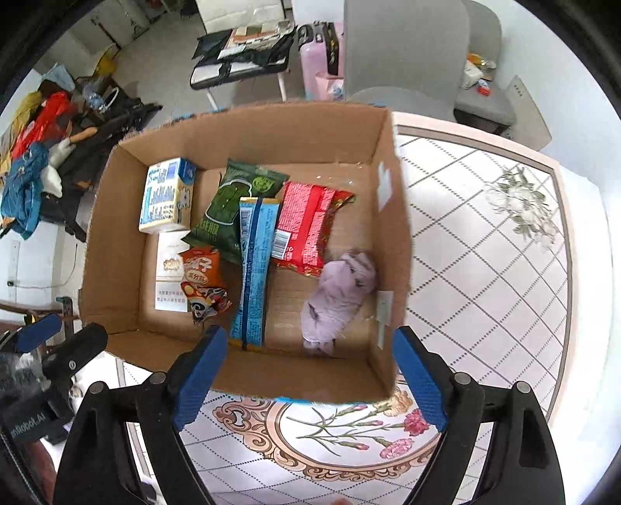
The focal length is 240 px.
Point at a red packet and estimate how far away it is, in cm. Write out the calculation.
Position in the image: (309, 207)
Endpoints: (301, 273), (320, 186)
Size in pixels = √((320 − 301)² + (273 − 186)²) = 89 px
True size ≈ 9.7 cm
Distance = focal length × true size / size in pixels = 240 × 9.7 / 89 = 26.2 cm
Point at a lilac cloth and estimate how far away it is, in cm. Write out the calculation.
Position in the image: (348, 279)
Endpoints: (316, 288), (355, 314)
Size in pixels = √((355 − 316)² + (314 − 288)²) = 47 px
True size ≈ 4.5 cm
Distance = focal length × true size / size in pixels = 240 × 4.5 / 47 = 23.0 cm
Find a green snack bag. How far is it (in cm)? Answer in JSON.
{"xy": [242, 179], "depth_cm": 26.2}
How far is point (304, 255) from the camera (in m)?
0.24
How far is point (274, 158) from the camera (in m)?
0.28
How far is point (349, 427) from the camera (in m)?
0.25
